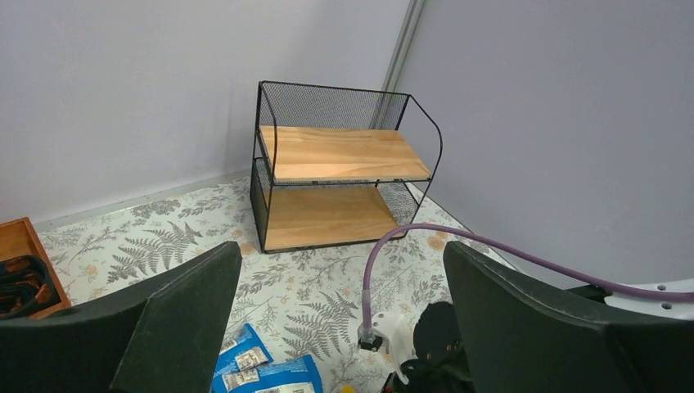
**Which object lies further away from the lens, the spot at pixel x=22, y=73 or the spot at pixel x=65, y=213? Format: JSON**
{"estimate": "spot at pixel x=65, y=213"}

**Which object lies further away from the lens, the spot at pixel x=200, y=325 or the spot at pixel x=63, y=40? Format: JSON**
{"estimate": "spot at pixel x=63, y=40"}

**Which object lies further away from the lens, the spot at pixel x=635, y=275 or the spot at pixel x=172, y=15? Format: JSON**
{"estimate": "spot at pixel x=635, y=275"}

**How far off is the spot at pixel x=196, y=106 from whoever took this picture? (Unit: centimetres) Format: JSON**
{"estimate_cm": 62.8}

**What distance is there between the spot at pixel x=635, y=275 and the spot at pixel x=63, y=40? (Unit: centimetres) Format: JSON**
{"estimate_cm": 100.7}

